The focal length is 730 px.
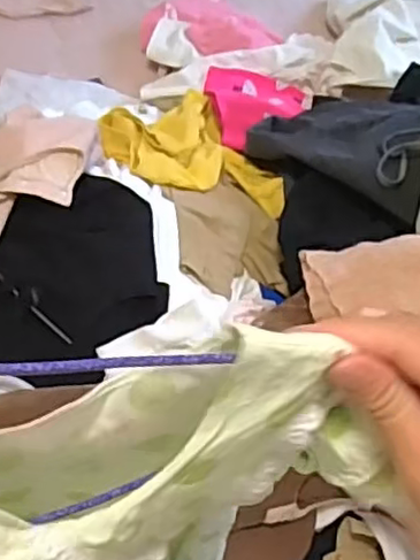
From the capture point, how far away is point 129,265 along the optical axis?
0.887m

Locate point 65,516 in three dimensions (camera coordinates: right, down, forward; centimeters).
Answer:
(-6.6, 10.7, 32.7)

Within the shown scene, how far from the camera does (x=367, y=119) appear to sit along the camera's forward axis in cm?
109.2

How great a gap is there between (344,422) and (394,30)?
1.071 m

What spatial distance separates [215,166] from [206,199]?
93mm

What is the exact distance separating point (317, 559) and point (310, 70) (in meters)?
0.817

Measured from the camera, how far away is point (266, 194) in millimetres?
1082

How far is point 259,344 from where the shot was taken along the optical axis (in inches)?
10.98

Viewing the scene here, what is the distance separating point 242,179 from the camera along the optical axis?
1.100 m

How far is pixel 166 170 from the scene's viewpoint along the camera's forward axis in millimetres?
1034

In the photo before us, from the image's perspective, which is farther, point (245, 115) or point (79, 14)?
point (79, 14)

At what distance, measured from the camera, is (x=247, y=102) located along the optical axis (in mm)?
1279

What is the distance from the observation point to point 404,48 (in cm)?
125.7

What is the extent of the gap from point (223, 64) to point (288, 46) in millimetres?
126

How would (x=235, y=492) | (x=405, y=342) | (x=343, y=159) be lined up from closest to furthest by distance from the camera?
(x=405, y=342) → (x=235, y=492) → (x=343, y=159)

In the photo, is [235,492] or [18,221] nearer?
[235,492]

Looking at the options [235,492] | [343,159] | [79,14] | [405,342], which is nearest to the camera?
[405,342]

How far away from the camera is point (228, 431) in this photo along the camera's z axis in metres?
0.302

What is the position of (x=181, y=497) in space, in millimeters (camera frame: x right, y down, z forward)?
(-13, 95, 323)

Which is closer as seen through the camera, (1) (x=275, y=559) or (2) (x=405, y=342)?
(2) (x=405, y=342)

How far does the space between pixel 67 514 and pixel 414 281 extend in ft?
2.041

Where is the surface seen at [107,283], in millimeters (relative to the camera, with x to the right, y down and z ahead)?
(-123, 4, 866)

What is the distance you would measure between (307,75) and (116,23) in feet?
1.294
